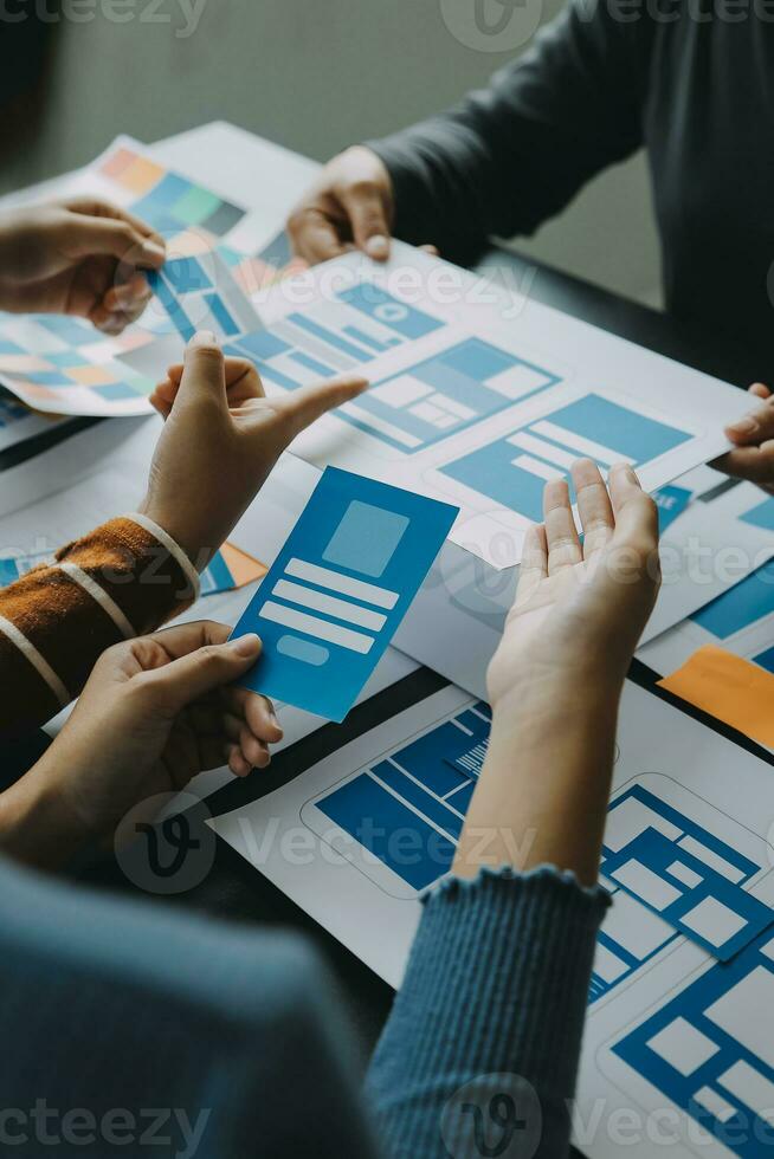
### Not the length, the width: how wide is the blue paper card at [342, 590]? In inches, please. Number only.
3.2

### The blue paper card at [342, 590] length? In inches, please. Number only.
5.7

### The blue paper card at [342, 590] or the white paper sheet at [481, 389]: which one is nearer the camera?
blue paper card

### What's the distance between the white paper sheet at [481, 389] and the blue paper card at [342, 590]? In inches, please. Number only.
9.0

